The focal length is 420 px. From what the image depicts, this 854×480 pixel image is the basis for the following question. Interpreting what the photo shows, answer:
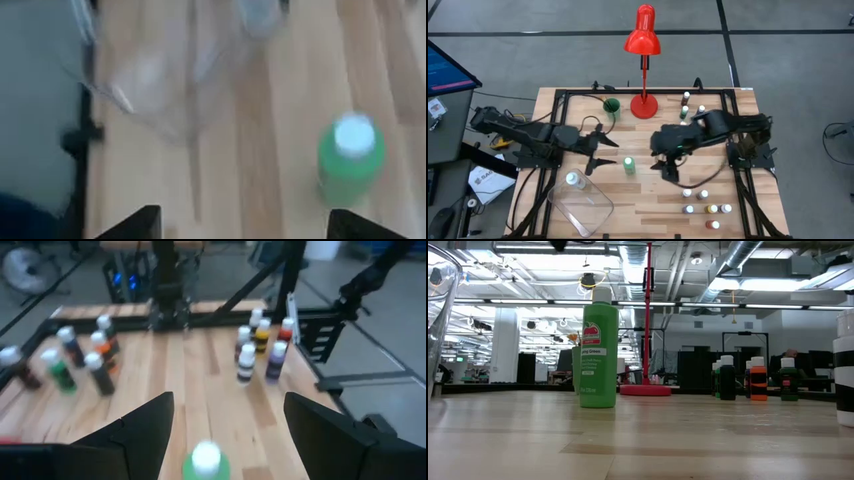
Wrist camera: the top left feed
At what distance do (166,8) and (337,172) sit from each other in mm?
367

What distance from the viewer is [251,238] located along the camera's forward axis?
0.449m

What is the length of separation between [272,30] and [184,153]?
18.9 cm

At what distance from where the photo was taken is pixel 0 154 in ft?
5.387

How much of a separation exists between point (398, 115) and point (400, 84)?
3.8 centimetres

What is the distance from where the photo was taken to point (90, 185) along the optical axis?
0.516 m

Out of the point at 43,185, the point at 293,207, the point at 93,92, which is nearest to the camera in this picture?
the point at 293,207

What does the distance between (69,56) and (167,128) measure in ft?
0.629

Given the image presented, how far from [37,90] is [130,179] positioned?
137.1 cm

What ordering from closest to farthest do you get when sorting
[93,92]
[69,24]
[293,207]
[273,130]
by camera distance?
[293,207]
[273,130]
[93,92]
[69,24]

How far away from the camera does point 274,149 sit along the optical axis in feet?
1.579

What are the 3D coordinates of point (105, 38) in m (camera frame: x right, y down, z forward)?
(-0.150, -0.112, 0.598)

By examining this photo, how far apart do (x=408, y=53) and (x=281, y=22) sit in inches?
6.02

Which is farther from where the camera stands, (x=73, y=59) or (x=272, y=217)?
(x=73, y=59)

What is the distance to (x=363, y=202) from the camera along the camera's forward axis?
43.8 cm

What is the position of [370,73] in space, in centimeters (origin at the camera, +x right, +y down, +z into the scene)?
(18.0, -5.1, 49.1)

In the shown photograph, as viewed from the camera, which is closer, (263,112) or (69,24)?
(263,112)

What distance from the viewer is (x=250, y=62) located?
532mm

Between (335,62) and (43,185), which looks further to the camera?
(43,185)

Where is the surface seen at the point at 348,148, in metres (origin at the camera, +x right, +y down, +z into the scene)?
(0.095, 0.021, 0.300)

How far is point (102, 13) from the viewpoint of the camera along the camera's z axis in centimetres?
61.5

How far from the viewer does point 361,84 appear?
1.606 ft

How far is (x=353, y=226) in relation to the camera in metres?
0.089
